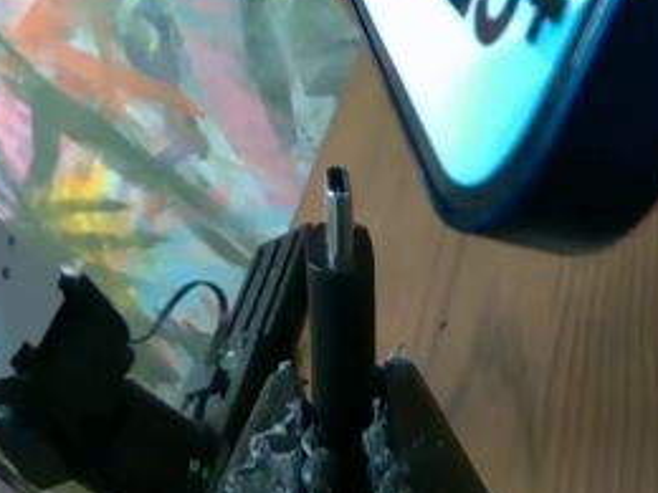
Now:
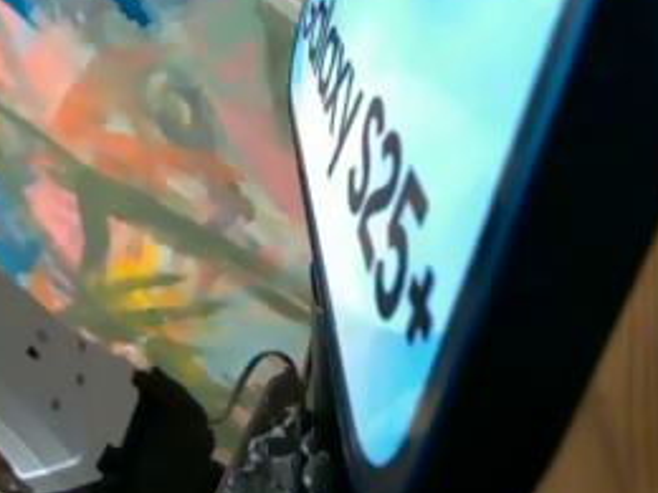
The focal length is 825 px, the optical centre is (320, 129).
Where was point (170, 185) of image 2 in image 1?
[127, 111]
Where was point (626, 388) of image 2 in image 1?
[552, 358]
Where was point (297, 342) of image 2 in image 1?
[231, 277]
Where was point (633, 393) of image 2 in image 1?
[558, 364]
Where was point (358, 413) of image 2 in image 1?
moved
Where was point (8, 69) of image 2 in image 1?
out of view
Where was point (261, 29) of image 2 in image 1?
out of view
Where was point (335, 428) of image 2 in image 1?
on the gripper
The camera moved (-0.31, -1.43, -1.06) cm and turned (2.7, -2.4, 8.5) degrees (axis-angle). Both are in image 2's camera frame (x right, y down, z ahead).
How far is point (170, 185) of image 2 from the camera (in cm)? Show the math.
In image 1: (127, 111)
Lens distortion: small
Corrected for the turn = (127, 111) rotated by (-2.7, 2.4, -8.5) degrees = (165, 176)
Parallax in y = 176 - 185 = -9 px, too small to triangulate
Depth: about 116.2 cm
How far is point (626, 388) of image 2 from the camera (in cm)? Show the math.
In image 1: (552, 358)
Lens distortion: small
Corrected for the turn = (552, 358) rotated by (-2.7, 2.4, -8.5) degrees = (628, 363)
Parallax in y = 363 - 388 = -25 px
Pixels from centre = 363 - 129 = 234 px
Depth = (focal length * move down - pixels from centre * move ahead) / parallax = (825 * (-1.43) - 234 * (-1.06)) / (-25) = (-1179.75 - (-248.04)) / (-25) = -931.71 / (-25) = 37.3 cm
